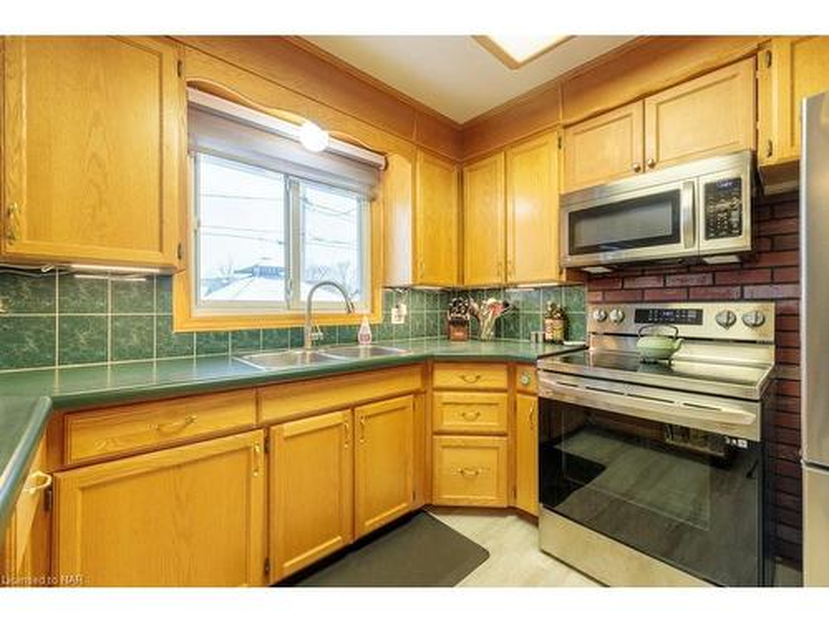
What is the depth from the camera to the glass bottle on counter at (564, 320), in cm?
219.1
